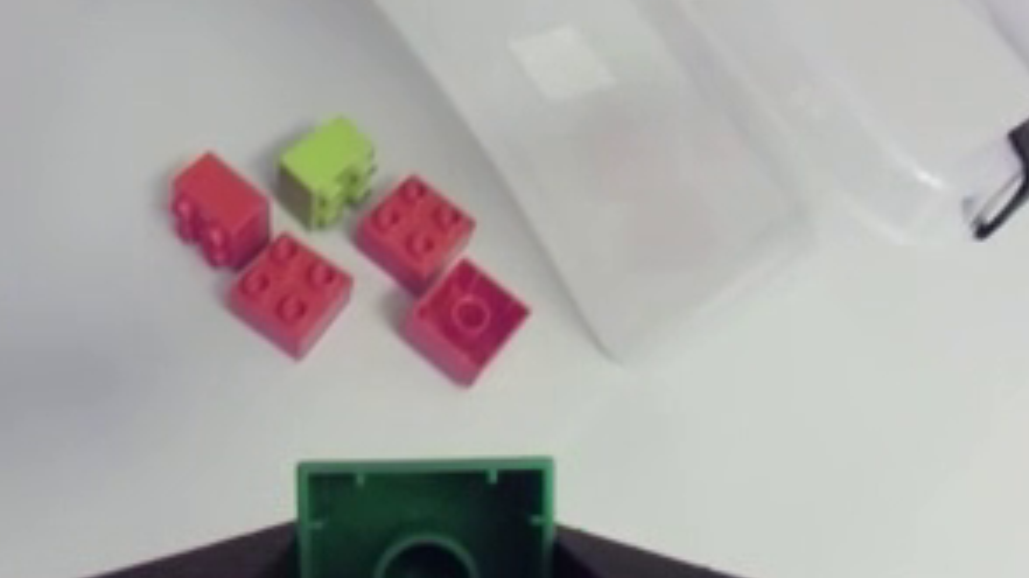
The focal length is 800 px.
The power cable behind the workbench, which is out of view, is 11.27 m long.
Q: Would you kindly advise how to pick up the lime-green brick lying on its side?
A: Grip it gently by opposite flat sides.
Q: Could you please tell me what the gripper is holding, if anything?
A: The gripper is holding a dark green toy brick.
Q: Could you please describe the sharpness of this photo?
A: The photo is somewhat soft and blurry, with little fine detail.
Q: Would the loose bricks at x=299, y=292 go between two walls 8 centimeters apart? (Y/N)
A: Y
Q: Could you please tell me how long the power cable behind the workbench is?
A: The power cable behind the workbench is 11.27 m long.
